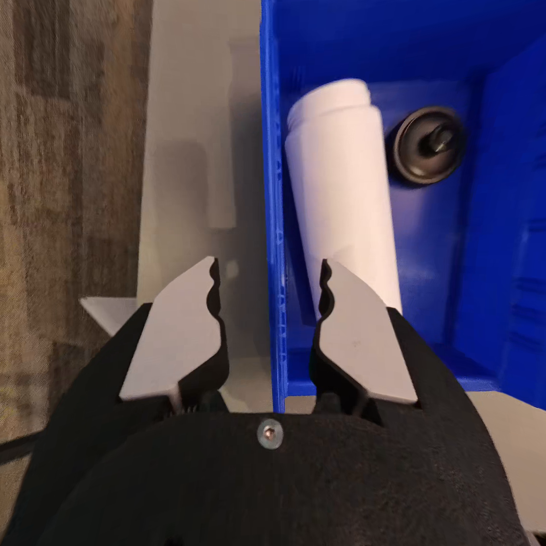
1. If you stretched a string from the spot at pixel (470,321) straight to the grey bench at (189,118), how long would it be (cm)?
34.0
2. If you stretched a string from the black lid at (426,149) straight to the blue bin at (272,206), how long would it be (cm)?
16.7
3. If you stretched a string from the spot at pixel (529,440) straight to the white bottle at (339,183), how long would it be (cm)?
39.2
4. If you stretched a string from the spot at pixel (279,247) straight to the spot at pixel (277,55), how long would it be (cm)?
13.9
